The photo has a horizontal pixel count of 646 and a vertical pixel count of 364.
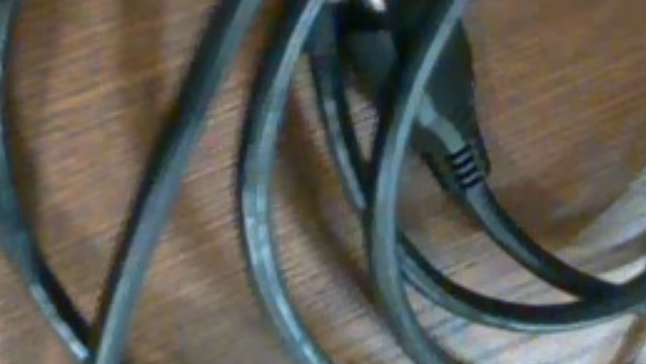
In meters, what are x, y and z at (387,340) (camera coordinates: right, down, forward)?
(0.013, 0.033, 0.174)

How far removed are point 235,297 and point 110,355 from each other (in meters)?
0.028

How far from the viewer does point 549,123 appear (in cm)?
16.7

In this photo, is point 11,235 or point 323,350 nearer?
point 11,235

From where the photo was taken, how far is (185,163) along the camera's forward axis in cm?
13.3

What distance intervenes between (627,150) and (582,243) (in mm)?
22

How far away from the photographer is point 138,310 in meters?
0.150

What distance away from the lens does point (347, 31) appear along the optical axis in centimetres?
12.8

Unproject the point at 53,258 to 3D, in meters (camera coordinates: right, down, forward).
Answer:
(-0.047, 0.013, 0.141)

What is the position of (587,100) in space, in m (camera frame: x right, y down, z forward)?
(0.053, -0.017, 0.168)

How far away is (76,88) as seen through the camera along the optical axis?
0.427ft

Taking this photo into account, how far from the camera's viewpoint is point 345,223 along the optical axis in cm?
15.9

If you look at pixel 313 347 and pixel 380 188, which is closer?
pixel 380 188

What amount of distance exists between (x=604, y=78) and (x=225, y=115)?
0.079m

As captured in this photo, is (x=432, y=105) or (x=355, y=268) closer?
(x=432, y=105)

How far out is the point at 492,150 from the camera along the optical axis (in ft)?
0.538

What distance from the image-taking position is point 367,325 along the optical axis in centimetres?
17.1

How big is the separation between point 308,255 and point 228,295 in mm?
17

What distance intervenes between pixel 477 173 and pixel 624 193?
4.9 cm

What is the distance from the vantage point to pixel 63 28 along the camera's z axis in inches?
4.95

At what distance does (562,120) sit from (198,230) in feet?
0.251
